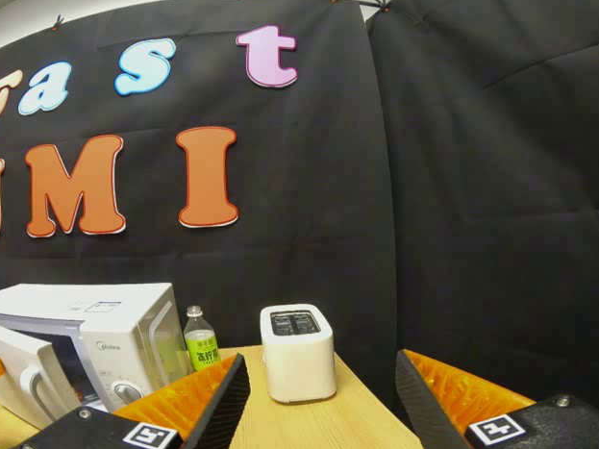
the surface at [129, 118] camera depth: 759 millimeters
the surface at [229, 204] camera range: 825 millimeters
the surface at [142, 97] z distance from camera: 767 millimeters
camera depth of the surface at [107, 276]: 746 millimeters
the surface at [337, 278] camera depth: 878 millimeters
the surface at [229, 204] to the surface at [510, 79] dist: 824 millimeters
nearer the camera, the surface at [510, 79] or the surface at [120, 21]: The surface at [510, 79]
